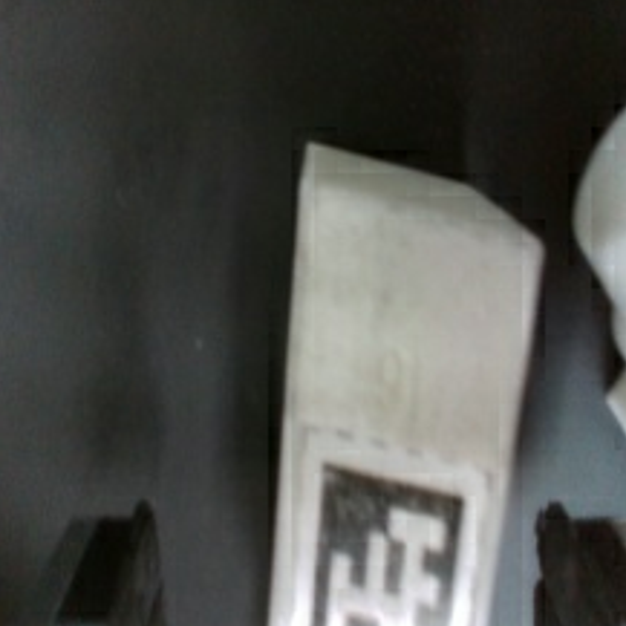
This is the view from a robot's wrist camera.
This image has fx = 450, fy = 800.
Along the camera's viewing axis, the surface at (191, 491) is 96 mm out.
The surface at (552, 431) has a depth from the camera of 93 mm.
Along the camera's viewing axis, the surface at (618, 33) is 82 mm out.
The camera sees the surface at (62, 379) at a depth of 93 mm.
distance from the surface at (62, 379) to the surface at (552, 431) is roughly 100 mm
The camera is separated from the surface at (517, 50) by 83 mm.
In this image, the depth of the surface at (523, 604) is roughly 99 mm.
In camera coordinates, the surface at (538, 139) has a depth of 85 mm.
